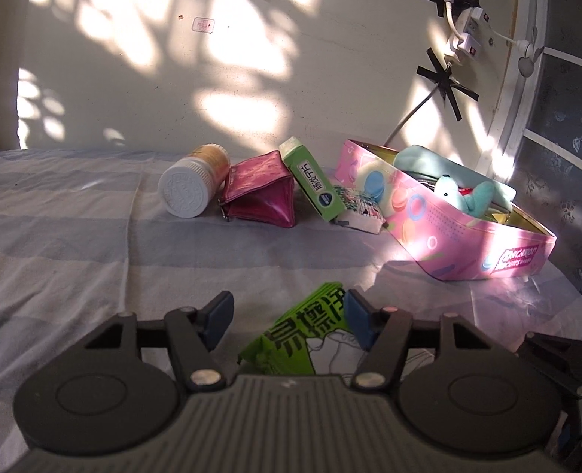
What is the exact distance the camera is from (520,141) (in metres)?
0.542

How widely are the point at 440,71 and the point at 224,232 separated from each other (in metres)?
0.561

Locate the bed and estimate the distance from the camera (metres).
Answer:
[70, 231], 0.181 metres

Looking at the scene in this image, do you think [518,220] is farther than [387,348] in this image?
Yes

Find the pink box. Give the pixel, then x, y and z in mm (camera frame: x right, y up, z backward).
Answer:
[444, 231], at (144, 4, -234)

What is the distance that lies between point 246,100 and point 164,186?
10.08 inches

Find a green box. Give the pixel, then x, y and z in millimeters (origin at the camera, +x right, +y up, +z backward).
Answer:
(313, 186), at (21, 47, -262)

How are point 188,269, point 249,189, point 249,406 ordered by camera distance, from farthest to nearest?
point 249,189 > point 188,269 > point 249,406

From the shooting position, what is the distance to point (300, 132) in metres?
0.470

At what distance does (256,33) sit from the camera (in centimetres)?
34.8

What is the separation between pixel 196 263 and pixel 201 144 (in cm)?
30.1

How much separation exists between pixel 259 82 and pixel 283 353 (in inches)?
16.10

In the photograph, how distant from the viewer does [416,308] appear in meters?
0.204

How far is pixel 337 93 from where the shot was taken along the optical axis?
44.6 centimetres

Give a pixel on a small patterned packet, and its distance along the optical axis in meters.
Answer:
[360, 211], 0.293 meters

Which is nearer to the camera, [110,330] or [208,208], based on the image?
[110,330]

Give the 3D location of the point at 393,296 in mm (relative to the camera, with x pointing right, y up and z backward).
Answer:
(83, -48, -213)

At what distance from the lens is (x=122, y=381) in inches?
2.05

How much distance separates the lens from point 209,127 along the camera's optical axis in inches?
16.42

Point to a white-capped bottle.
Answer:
[189,186]

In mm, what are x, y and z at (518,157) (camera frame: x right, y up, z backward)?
(634, 217, -562)

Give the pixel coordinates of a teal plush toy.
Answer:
(461, 199)

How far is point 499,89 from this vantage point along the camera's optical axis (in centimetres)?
53.2
